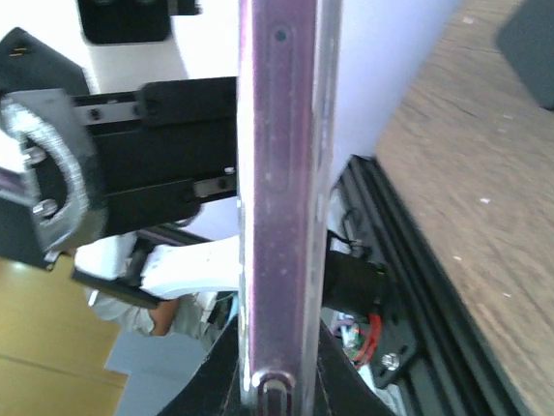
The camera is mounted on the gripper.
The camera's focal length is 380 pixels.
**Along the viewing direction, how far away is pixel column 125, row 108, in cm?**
17.7 cm.

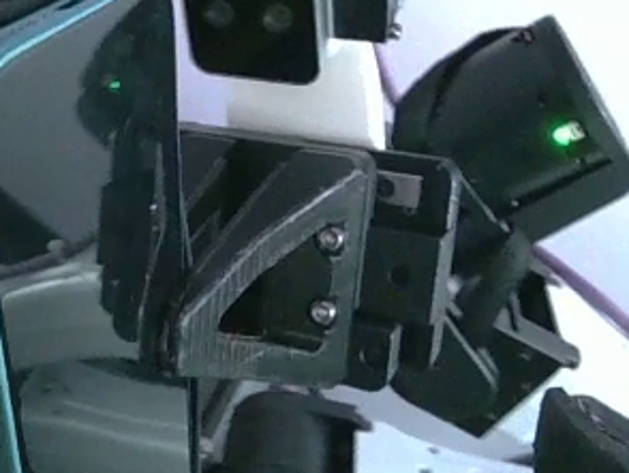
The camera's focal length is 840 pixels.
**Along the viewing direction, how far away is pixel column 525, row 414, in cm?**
37.8 cm.

